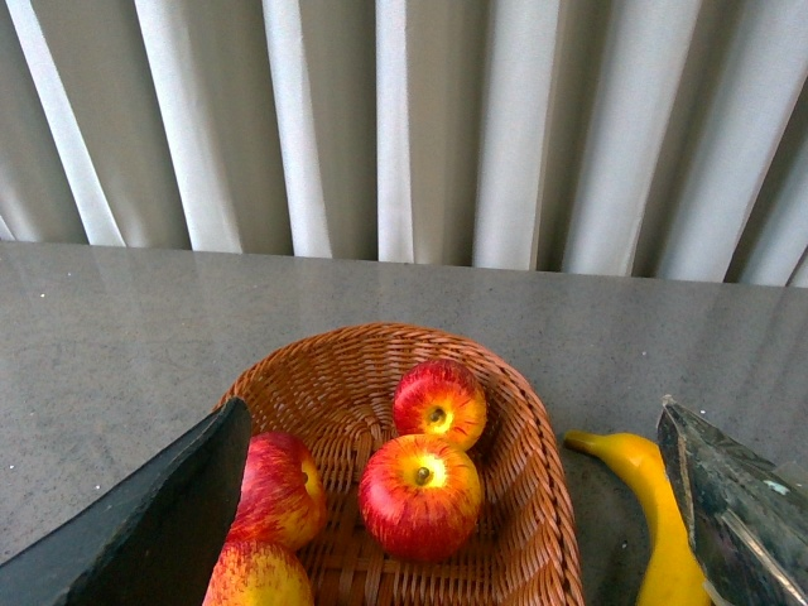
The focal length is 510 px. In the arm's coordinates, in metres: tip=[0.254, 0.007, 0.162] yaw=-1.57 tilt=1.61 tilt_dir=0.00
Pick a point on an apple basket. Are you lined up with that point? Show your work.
Apple basket: pixel (323, 390)
Where the gripper would land, going straight down: below the image
Error right in the image ≈ -0.069 m
Error up in the image ≈ 0.266 m
Image right, in the arm's axes = (cos(yaw), sin(yaw)) = (cos(-1.57), sin(-1.57)) = (0.001, -1.000)
Image up, in the arm's axes = (-sin(yaw), cos(yaw)) = (1.000, 0.001)
Move = error right × image right + error up × image up = -0.069 × (0.001, -1.000) + 0.266 × (1.000, 0.001) = (0.266, 0.069) m
New position = tip + move = (0.254, 0.007) + (0.266, 0.069) = (0.520, 0.076) m
Length of the move = √(0.266² + 0.069²) = 0.275 m
Lined up (within 0.02 m)? 0.275 ≥ 0.02, so no
